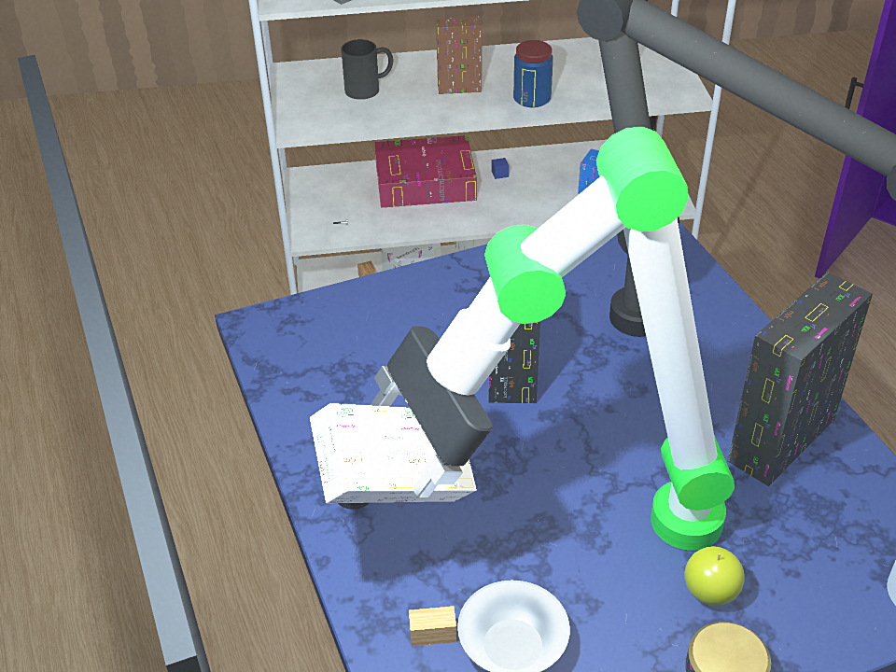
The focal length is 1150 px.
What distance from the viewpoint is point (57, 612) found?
6.749ft

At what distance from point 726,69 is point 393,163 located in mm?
1242

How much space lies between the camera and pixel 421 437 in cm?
122.5

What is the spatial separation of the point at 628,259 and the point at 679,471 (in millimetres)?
382

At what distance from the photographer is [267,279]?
2741 mm

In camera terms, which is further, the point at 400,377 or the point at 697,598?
the point at 697,598

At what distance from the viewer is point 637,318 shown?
1595 mm

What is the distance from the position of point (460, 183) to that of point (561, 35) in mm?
1217

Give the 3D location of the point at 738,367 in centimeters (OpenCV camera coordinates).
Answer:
(39.7, 4.3, 156.9)

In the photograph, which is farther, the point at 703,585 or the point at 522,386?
the point at 522,386

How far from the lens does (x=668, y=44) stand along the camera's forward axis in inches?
52.90

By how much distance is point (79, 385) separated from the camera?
248.6 cm

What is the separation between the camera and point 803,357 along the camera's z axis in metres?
1.272

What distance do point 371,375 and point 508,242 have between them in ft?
1.739

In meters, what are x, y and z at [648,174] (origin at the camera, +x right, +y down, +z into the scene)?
(0.170, -0.137, 0.975)

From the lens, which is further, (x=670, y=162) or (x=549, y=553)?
(x=549, y=553)

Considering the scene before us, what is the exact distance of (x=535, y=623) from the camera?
126.7 cm

